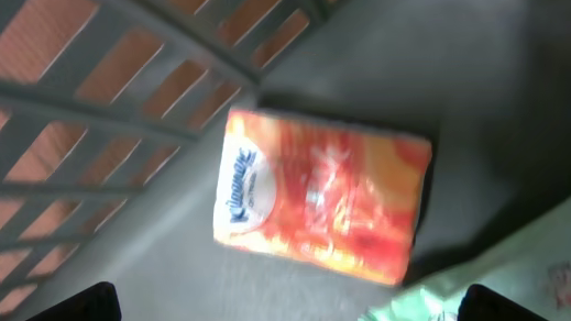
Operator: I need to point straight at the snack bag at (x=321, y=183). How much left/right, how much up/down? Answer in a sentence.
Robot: Shift it 1.3cm right and 1.6cm up.
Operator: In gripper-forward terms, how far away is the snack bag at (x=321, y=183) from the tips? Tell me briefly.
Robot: 4.0cm or so.
